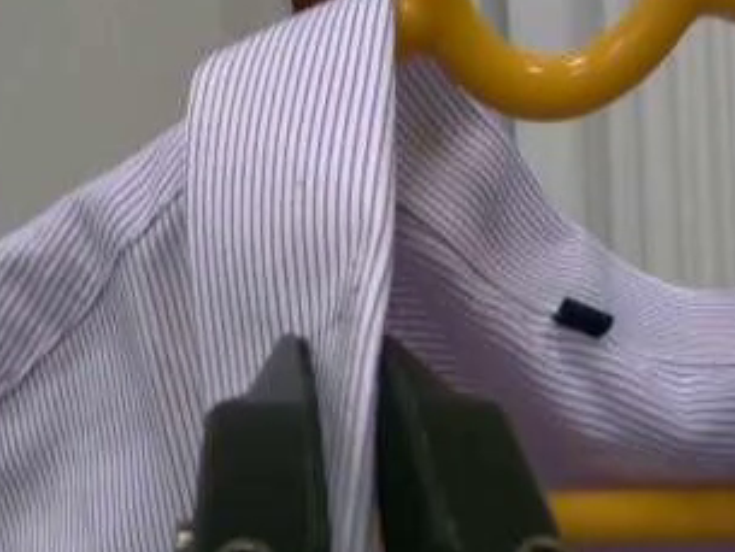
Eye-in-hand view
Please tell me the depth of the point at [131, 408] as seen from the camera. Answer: ~168mm
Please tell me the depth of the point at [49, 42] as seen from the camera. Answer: ~559mm
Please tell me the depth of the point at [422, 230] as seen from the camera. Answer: ~165mm
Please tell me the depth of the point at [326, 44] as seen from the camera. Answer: ~146mm
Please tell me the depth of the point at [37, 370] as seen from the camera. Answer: ~170mm
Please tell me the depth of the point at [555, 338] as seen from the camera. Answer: ~177mm
